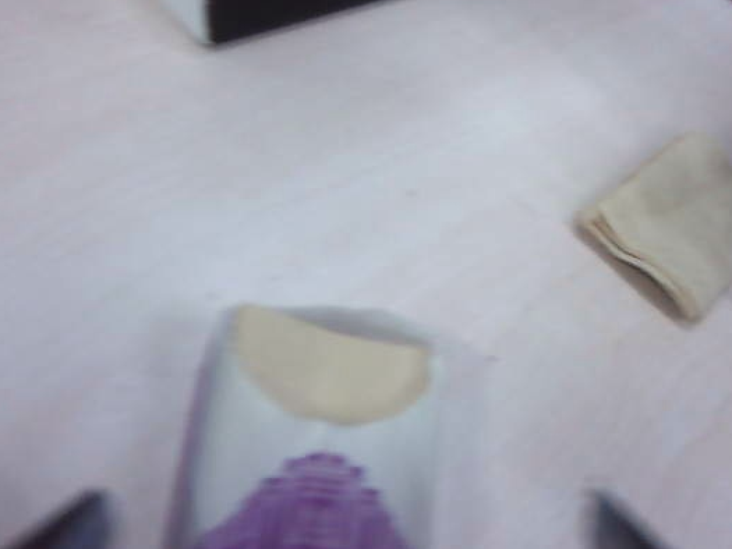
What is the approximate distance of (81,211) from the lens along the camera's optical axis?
0.563 ft

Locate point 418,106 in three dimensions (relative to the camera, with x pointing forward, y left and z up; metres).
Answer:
(0.224, -0.019, 0.060)

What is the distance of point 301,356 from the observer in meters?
0.152

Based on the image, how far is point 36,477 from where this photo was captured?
13.7cm

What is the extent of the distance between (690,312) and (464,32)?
14.0 cm

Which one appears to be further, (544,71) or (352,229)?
(544,71)

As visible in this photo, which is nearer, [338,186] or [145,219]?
[145,219]

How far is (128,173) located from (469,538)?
5.17 inches

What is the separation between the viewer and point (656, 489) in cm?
16.5

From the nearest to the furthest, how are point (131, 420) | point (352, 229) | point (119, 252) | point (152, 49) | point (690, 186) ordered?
point (131, 420) → point (119, 252) → point (352, 229) → point (152, 49) → point (690, 186)

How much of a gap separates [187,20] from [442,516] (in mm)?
173

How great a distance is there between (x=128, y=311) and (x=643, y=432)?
0.140 m

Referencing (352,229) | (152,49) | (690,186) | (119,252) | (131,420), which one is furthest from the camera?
(690,186)

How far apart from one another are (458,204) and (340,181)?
39mm

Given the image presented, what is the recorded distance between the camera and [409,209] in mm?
197

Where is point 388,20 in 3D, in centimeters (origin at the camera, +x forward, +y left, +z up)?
(24.7, -0.9, 10.0)

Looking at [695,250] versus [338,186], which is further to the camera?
[695,250]

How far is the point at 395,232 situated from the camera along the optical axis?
192mm

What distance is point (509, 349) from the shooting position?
17.9cm

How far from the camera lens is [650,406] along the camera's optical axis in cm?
17.9

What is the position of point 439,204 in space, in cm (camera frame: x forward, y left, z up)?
(20.2, -2.4, 2.3)

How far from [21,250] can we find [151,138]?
0.049 meters

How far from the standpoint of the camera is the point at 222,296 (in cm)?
16.8
